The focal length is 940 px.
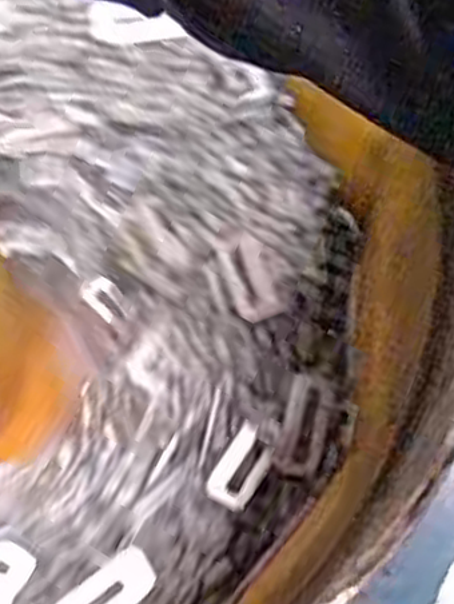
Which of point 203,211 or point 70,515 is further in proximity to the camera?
point 203,211

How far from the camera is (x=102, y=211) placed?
71.0cm

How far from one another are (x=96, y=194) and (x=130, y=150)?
44 millimetres

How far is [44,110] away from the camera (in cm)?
70.9

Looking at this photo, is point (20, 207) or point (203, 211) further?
point (20, 207)

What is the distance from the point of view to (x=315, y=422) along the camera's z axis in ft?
1.886

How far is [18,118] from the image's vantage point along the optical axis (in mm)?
713

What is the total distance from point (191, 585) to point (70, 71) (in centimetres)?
38.7

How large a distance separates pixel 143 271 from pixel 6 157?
0.141 metres

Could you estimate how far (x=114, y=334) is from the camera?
2.321ft

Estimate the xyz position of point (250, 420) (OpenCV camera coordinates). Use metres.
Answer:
(0.014, 0.074, 0.591)

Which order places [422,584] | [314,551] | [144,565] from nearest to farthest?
[422,584], [314,551], [144,565]

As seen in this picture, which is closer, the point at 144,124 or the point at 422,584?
the point at 422,584

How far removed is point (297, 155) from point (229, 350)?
14.6 cm

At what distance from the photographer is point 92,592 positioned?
514 mm

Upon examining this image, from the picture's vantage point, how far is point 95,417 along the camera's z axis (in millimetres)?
665

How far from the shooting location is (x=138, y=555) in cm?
52.6

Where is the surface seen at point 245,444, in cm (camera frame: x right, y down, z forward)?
(1.1, 8.8, 58.3)

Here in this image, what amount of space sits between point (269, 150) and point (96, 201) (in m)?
0.143

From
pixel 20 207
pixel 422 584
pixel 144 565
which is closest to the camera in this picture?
pixel 422 584

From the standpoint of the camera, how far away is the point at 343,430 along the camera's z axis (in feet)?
1.852

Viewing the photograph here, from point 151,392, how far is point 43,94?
0.251 metres

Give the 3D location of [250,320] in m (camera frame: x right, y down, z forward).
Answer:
(0.015, 0.012, 0.623)
